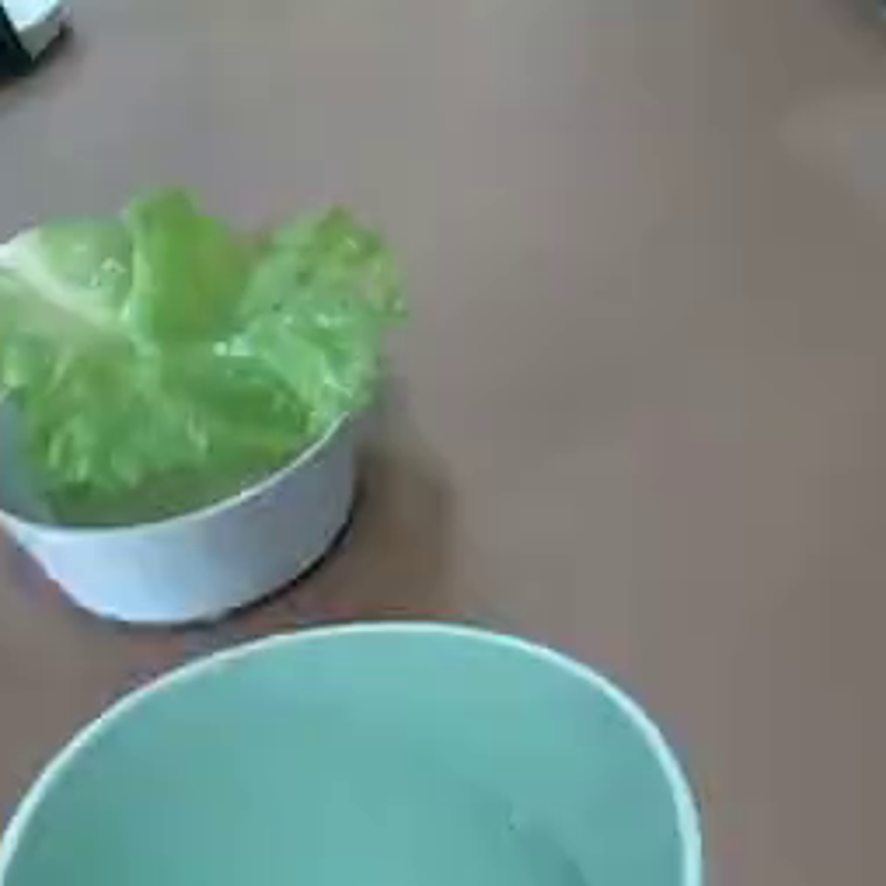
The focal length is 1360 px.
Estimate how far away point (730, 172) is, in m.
0.54
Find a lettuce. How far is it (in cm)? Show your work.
Position in the image: (172, 354)
Edges: (10, 399), (398, 284)
Size in the image = √((398 - 10)² + (399 - 284)²) = 405 px
Physical size ≈ 12.5 cm
Depth = focal length × physical size / size in the image = 1360 × 12.5 / 405 = 42.0 cm
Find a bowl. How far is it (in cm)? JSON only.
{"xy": [190, 566], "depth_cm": 37.1}
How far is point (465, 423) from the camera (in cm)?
44.8
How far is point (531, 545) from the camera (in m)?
0.40
